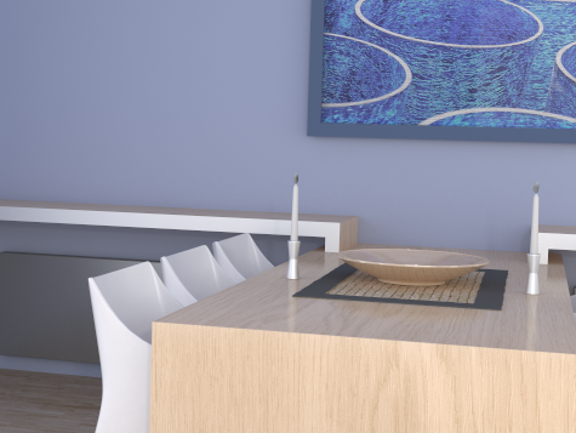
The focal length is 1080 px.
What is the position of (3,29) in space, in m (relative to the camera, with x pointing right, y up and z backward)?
(-1.40, 0.92, -5.20)

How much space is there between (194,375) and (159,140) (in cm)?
259

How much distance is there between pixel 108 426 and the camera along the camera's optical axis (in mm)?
2834

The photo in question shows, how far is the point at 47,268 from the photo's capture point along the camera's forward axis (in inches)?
202

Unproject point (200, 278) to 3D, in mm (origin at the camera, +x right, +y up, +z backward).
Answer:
(-307, -216, -3766)

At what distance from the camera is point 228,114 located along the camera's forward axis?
4970mm

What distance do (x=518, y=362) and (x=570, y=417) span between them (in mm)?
163

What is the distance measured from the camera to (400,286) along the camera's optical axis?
134 inches

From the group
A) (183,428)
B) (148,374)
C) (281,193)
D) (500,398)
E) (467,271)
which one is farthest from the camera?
(281,193)

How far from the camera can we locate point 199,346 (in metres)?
2.60

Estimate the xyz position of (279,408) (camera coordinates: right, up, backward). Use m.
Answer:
(-0.02, -0.45, -2.56)

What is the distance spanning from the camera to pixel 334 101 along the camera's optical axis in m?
4.78

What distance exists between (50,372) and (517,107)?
100 inches

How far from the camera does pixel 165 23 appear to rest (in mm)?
5011

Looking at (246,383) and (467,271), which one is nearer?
(246,383)

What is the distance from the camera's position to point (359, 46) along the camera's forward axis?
474cm

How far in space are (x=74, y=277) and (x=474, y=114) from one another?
2015mm

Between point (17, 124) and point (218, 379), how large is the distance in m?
2.99

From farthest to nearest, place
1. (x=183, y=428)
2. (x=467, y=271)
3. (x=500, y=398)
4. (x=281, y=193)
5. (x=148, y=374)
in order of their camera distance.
(x=281, y=193) → (x=467, y=271) → (x=148, y=374) → (x=183, y=428) → (x=500, y=398)

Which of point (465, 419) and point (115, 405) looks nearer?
point (465, 419)

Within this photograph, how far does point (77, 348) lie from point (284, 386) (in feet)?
9.09

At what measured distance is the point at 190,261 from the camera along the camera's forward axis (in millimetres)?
3739
